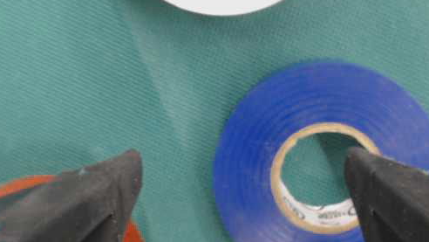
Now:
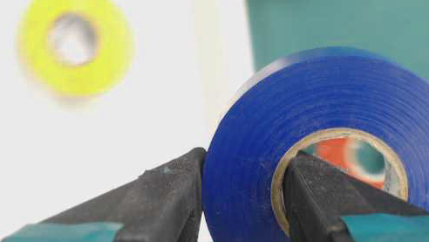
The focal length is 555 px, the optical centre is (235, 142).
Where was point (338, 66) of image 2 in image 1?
moved
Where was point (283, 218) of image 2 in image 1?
moved
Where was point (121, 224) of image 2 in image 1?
on the gripper
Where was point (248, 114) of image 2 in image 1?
moved
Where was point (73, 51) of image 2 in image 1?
out of view
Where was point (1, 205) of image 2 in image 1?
out of view
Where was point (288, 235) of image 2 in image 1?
moved
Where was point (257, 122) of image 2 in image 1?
moved
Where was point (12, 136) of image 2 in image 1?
out of view
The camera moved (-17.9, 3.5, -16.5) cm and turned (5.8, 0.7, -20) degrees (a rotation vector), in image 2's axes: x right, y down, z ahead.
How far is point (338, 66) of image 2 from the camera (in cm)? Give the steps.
Same point in image 1: it moved, so can't triangulate
Depth ≈ 13.4 cm
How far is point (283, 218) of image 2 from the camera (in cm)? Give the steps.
Same point in image 1: it moved, so can't triangulate
Depth ≈ 14.6 cm
